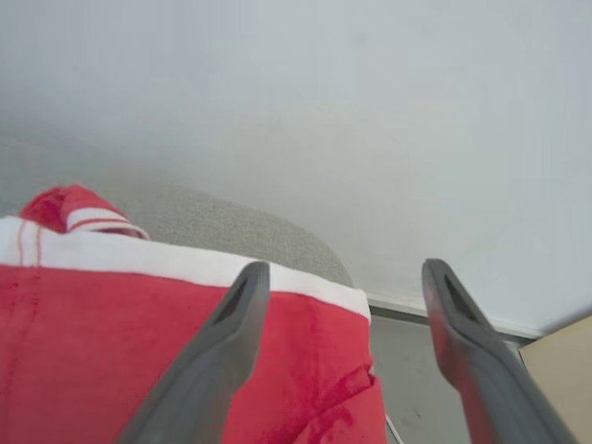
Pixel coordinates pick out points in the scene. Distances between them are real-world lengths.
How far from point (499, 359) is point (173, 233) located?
23.3 centimetres

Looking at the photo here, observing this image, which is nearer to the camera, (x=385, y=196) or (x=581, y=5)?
(x=581, y=5)

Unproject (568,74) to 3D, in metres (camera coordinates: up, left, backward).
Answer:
(0.149, -0.268, -0.352)

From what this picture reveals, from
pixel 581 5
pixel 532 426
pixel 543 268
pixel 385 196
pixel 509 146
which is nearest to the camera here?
pixel 532 426

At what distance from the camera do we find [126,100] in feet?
1.279

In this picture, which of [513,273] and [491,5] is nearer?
[491,5]

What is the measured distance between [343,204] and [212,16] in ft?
0.794

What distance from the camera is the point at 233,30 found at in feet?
1.128

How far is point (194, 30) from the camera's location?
34.5cm

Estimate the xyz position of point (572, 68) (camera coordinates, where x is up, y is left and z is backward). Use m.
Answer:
(0.153, -0.269, -0.348)

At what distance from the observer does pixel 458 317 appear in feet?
0.266

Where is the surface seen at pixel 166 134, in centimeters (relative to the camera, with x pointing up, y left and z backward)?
(8.6, 12.7, -41.6)

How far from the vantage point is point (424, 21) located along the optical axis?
0.330 meters

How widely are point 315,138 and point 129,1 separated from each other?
19.0 centimetres

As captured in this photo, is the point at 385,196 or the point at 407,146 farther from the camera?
the point at 385,196

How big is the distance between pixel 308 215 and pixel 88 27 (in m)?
0.279

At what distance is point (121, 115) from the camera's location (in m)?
0.401

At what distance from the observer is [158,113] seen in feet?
1.311

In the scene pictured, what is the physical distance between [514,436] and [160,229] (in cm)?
24.3

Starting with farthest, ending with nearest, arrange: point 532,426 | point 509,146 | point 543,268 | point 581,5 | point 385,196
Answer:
point 543,268
point 385,196
point 509,146
point 581,5
point 532,426

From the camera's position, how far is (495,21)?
32.6cm

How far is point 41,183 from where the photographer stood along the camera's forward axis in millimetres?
243

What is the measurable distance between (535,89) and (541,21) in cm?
6.7
